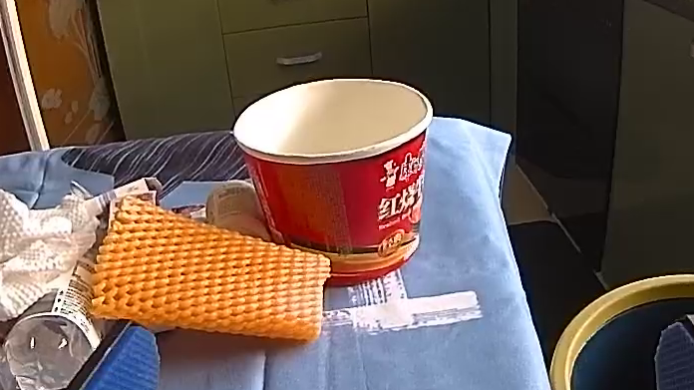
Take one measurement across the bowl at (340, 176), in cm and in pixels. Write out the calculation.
Real span ≈ 11.4 cm
Edge pixels: (248, 167), (423, 187)
Apparent span = √((423 - 248)² + (187 - 167)²) = 176 px
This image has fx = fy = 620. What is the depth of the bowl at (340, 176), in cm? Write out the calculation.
Depth = focal length · real span / apparent span = 620 · 11.4 / 176 = 40.2 cm
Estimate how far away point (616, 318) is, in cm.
44.3
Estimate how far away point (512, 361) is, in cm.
34.0
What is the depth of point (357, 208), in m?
0.382
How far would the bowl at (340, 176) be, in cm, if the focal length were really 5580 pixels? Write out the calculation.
Depth = focal length · real span / apparent span = 5580 · 11.4 / 176 = 361.4 cm
